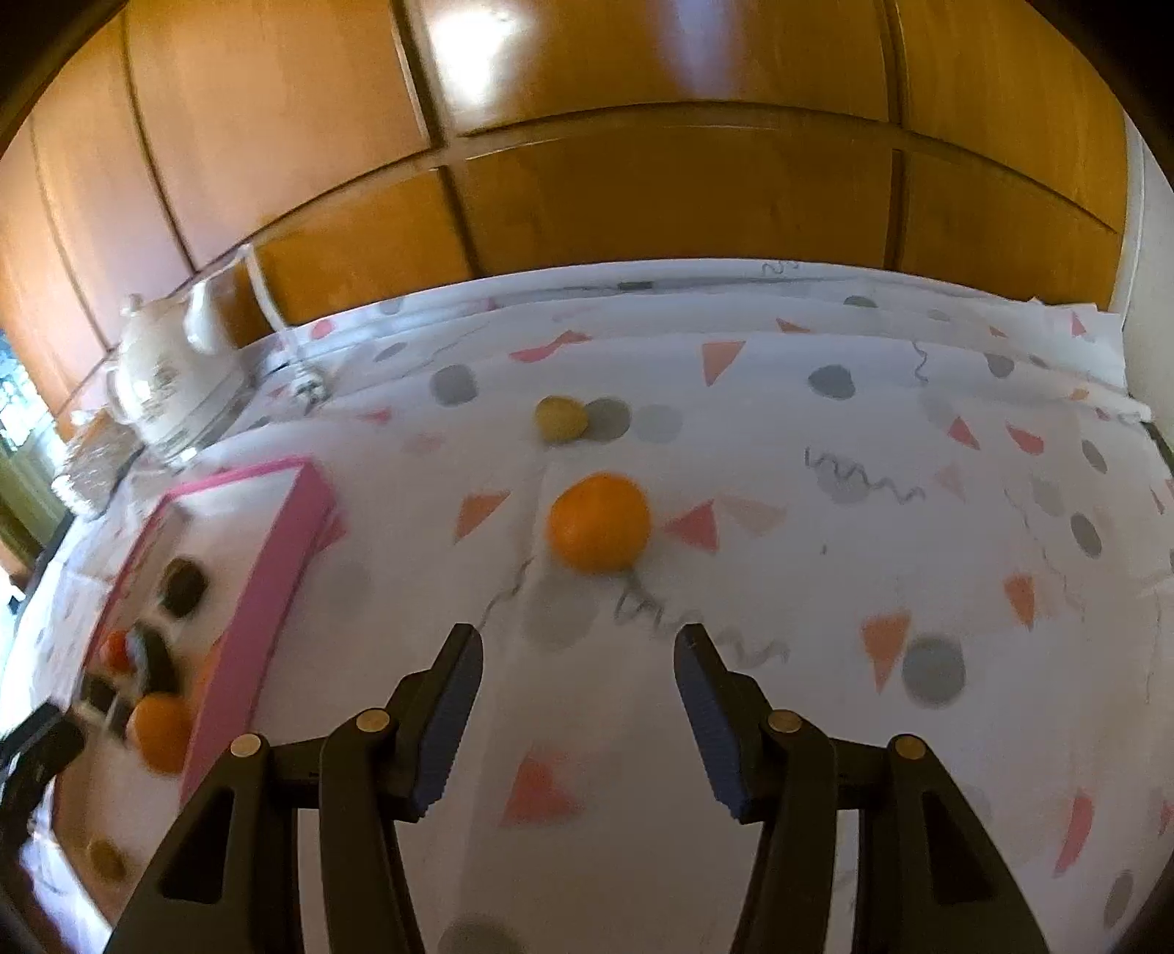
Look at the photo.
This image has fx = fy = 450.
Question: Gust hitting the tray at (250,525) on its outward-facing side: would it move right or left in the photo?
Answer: right

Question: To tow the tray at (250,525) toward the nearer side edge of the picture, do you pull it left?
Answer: yes

